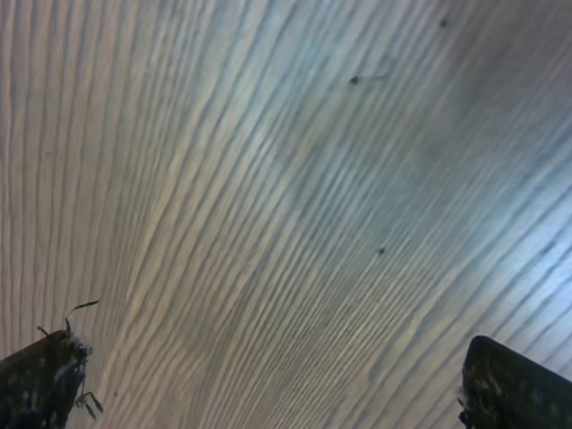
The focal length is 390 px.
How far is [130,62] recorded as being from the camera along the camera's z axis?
0.203 metres

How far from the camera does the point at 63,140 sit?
23.3cm

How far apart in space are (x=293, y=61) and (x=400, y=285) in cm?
13.1

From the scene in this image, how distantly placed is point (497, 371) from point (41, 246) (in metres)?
0.292

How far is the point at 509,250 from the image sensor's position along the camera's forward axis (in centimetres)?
19.3

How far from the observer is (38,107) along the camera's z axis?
0.749 ft

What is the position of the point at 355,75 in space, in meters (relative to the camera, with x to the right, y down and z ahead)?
(0.032, -0.064, 0.179)

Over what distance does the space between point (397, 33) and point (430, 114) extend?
0.039m

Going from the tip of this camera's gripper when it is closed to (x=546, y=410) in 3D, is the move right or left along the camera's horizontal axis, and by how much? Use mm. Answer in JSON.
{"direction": "right", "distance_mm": 48}

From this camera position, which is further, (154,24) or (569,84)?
(154,24)

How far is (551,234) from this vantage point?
0.606 feet

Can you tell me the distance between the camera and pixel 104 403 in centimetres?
32.8

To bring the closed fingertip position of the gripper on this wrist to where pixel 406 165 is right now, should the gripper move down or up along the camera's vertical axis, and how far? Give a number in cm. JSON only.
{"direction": "up", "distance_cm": 5.8}

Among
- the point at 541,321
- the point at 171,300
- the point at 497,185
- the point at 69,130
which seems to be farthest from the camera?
the point at 171,300

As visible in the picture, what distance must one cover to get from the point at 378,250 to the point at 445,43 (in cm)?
10.5

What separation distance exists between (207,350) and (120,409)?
123 millimetres

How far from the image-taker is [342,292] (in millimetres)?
226

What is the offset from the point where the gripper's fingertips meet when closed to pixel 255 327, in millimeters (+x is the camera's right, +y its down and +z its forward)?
(-18, 39, 158)

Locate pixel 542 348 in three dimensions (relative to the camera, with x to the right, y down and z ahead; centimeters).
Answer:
(13.8, 7.2, 20.9)

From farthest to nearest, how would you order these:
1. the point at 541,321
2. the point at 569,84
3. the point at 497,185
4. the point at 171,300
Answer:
the point at 171,300 → the point at 541,321 → the point at 497,185 → the point at 569,84

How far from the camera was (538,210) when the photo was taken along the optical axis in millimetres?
182

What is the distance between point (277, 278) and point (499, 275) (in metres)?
0.120

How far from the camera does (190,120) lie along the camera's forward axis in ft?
0.681

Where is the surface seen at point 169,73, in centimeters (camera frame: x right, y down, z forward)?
(-6.1, -7.4, 20.0)

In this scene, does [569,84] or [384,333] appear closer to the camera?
[569,84]

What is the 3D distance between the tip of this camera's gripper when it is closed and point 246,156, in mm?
132

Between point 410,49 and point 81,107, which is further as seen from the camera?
point 81,107
